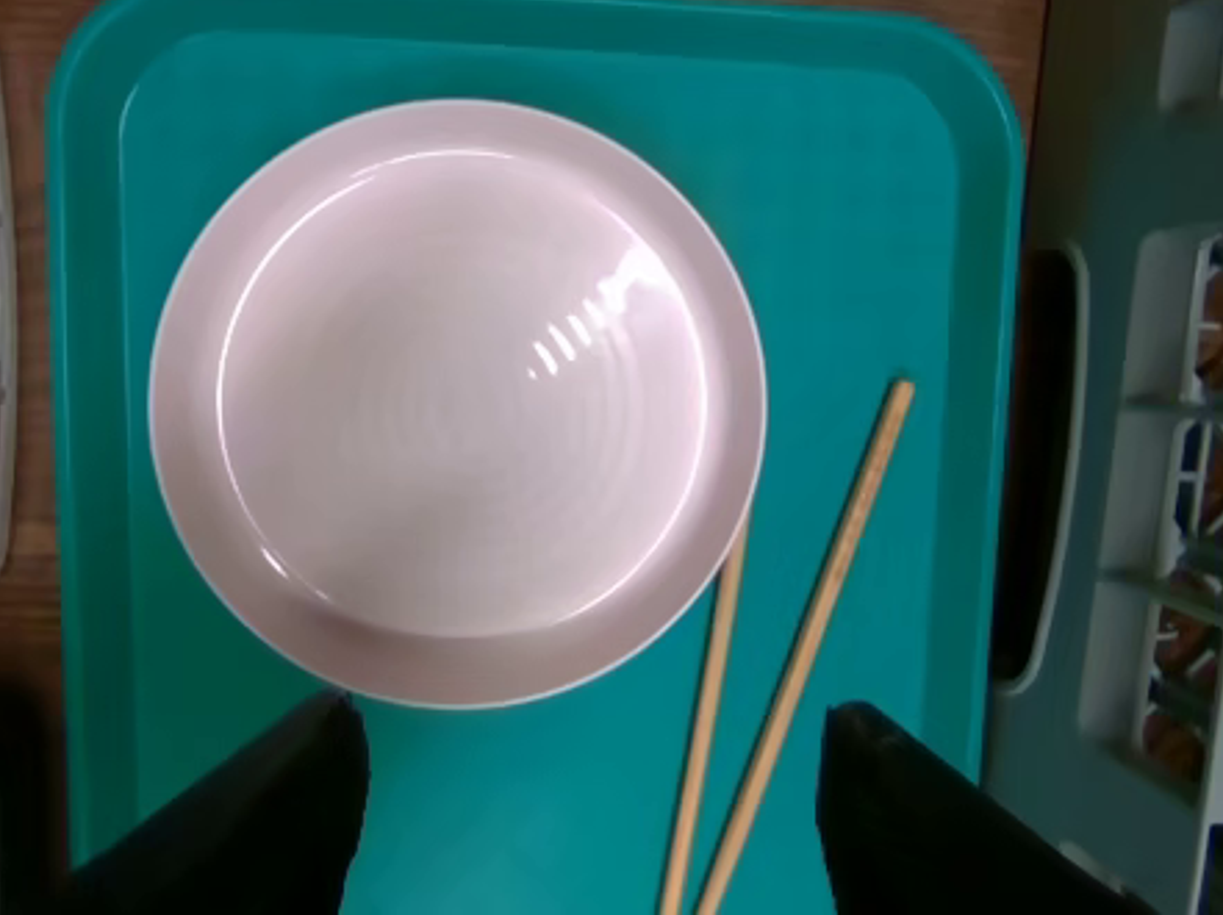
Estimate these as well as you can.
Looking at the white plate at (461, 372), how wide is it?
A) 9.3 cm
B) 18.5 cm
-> B) 18.5 cm
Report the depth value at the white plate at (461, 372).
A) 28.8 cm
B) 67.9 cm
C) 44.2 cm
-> A) 28.8 cm
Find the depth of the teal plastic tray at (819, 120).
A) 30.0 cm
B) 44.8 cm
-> A) 30.0 cm
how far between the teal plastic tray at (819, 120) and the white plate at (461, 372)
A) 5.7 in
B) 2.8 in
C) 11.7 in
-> A) 5.7 in
